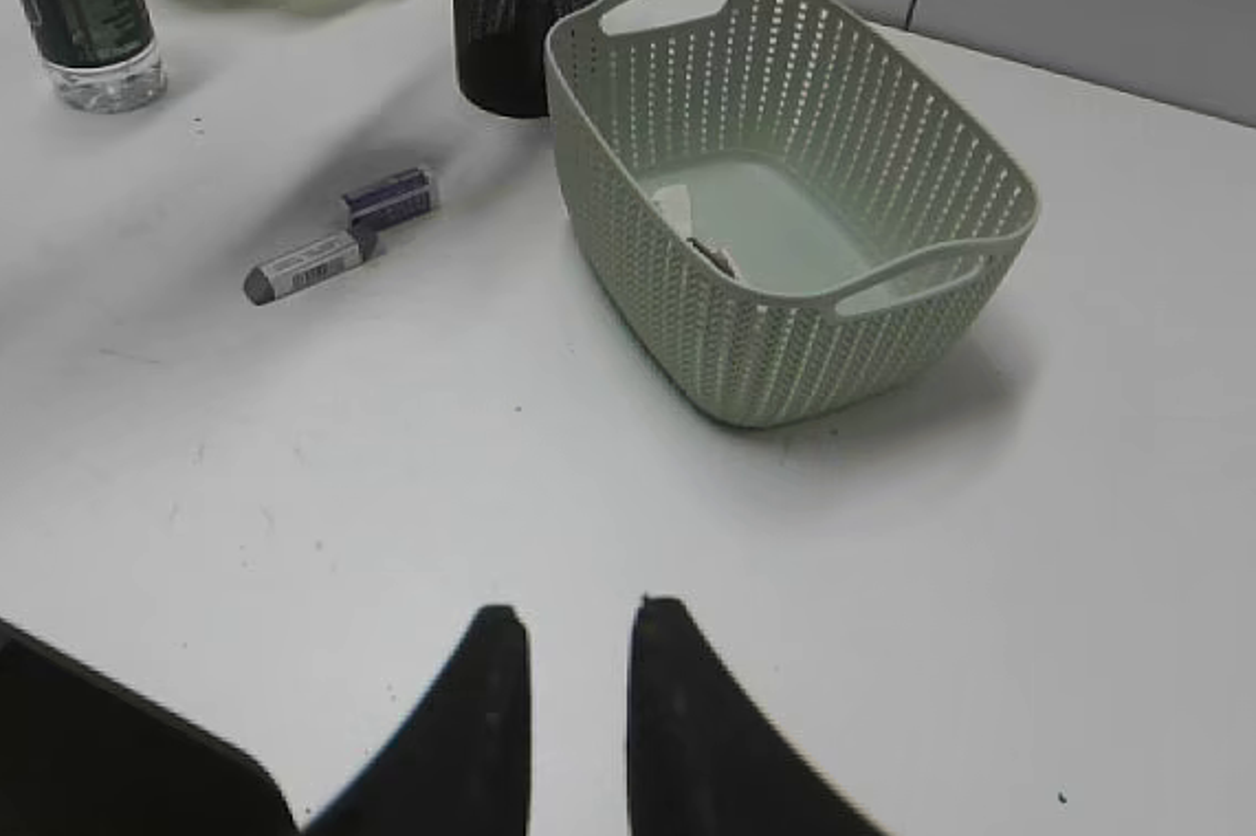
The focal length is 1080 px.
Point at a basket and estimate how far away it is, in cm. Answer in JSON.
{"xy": [768, 348], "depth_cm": 39.5}
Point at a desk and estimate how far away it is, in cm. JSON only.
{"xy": [944, 612], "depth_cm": 39.9}
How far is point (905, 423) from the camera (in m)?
0.459
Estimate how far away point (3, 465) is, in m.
0.429
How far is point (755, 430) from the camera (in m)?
0.453
